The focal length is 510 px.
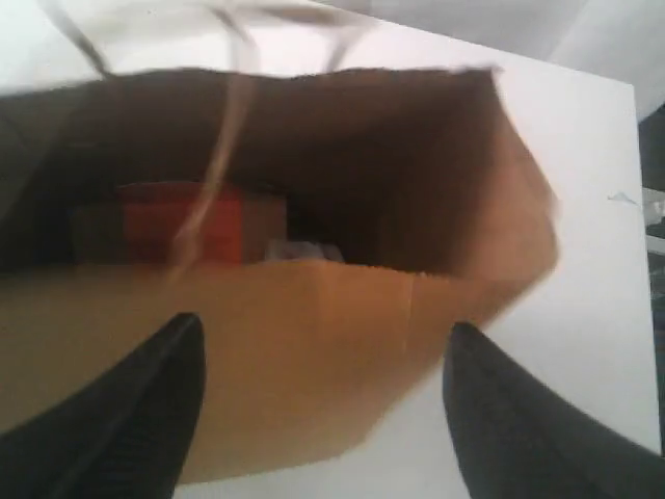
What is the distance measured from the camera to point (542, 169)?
20.30 inches

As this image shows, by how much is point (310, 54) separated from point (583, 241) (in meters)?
0.331

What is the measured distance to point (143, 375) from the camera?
87 millimetres

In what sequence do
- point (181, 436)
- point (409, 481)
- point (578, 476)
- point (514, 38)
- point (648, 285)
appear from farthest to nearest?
point (514, 38)
point (648, 285)
point (409, 481)
point (181, 436)
point (578, 476)

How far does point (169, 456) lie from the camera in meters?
0.097

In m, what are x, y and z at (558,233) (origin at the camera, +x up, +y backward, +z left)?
(-0.005, -0.488, -0.215)

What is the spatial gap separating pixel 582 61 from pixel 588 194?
0.760 ft

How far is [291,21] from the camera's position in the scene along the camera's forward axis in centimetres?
56.0

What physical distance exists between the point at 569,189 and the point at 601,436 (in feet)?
1.575

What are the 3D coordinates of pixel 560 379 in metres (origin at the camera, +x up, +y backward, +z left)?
(-0.127, -0.431, -0.191)

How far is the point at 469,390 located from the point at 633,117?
56.3 centimetres

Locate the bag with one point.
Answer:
(313, 343)

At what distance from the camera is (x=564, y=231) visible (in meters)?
0.490

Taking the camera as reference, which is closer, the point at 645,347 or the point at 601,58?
the point at 645,347

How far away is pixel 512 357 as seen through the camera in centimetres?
43.4

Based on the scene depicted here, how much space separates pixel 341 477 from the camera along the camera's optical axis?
1.251 ft

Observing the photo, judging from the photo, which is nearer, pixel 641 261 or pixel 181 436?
pixel 181 436

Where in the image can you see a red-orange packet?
(177,225)

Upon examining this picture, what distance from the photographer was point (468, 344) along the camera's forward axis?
0.108 metres
